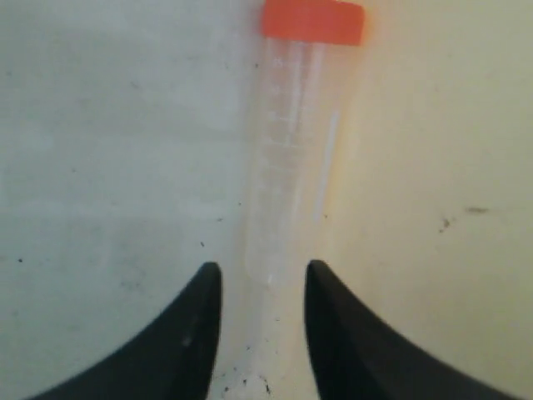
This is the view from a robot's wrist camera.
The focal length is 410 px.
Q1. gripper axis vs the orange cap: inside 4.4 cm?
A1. No.

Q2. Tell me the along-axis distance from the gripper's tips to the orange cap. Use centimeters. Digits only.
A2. 3.6

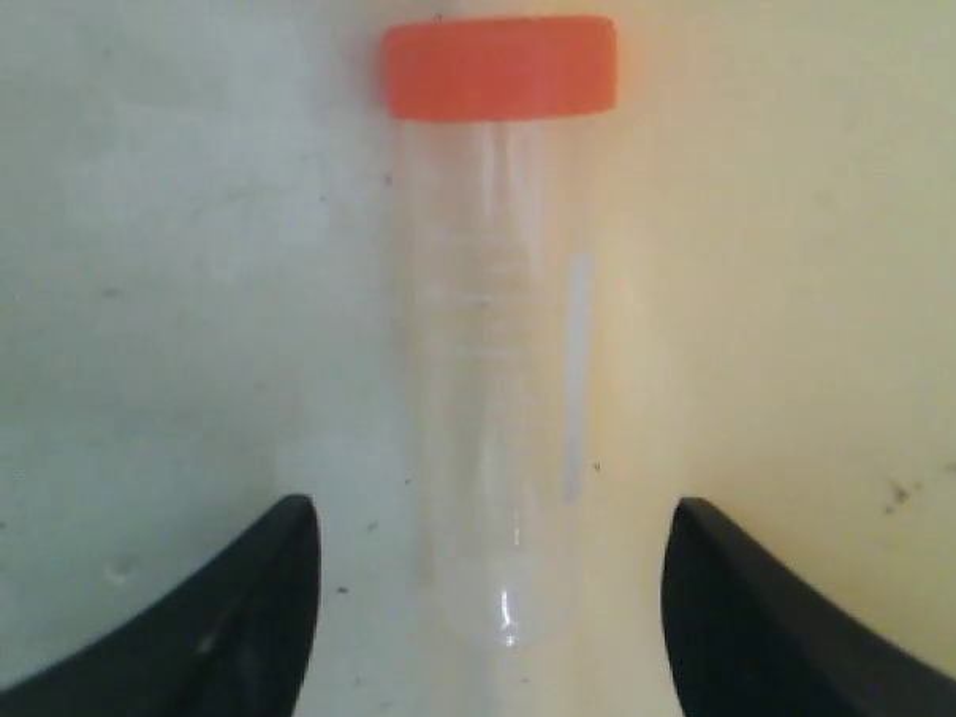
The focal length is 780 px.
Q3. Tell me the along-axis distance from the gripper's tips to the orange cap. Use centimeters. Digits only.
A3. 0.9

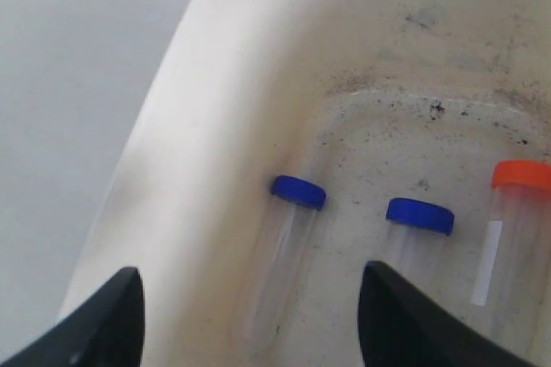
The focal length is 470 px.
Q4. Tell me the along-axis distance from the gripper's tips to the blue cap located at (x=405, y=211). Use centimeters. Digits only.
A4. 12.9

